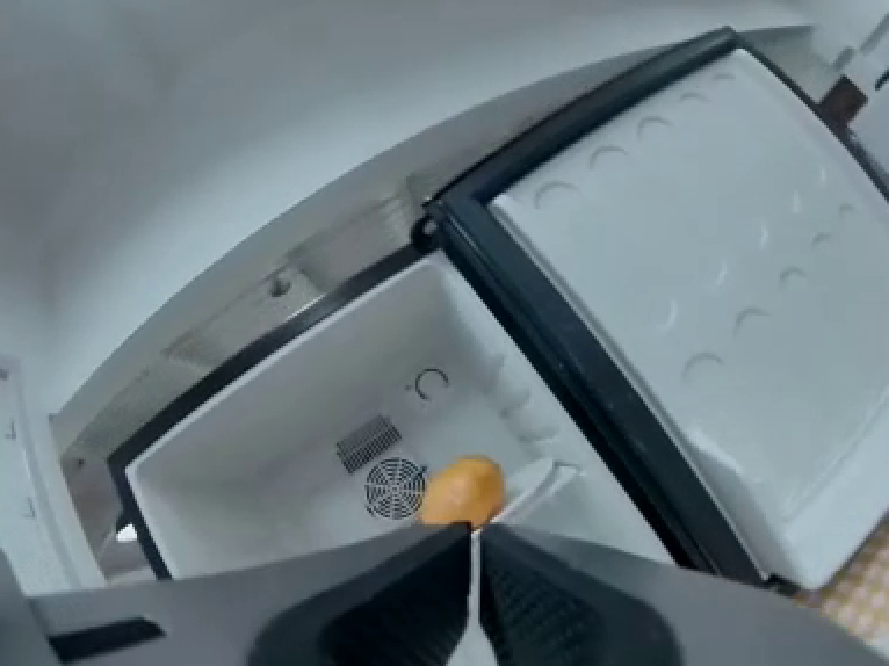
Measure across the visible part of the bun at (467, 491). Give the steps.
Actual size ≈ 8.2 cm
Opposite edges: (423, 491), (504, 491)
Apparent size = 504 − 423 = 81 px
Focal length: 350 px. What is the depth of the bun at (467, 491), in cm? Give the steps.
Depth = focal length × actual size / apparent size = 350 × 8.2 / 81 = 35.4 cm
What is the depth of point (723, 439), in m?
0.226
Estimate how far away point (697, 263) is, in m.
0.247
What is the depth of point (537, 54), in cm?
160.8
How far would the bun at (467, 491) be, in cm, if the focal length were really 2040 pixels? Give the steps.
Depth = focal length × actual size / apparent size = 2040 × 8.2 / 81 = 206.5 cm
